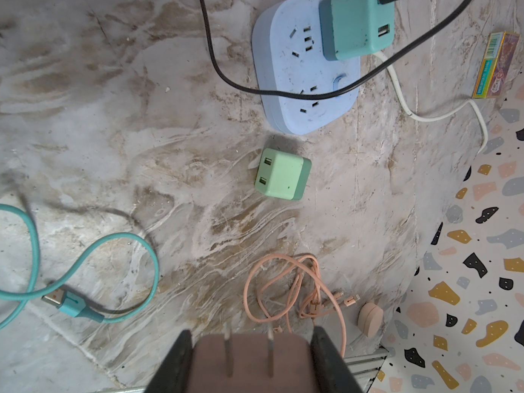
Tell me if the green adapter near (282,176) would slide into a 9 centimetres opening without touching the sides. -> yes
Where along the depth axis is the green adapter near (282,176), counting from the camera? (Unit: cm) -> 23.7
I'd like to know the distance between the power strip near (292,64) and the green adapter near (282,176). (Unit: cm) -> 8.8
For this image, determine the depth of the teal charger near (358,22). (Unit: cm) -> 17.4
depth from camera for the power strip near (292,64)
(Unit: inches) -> 7.9
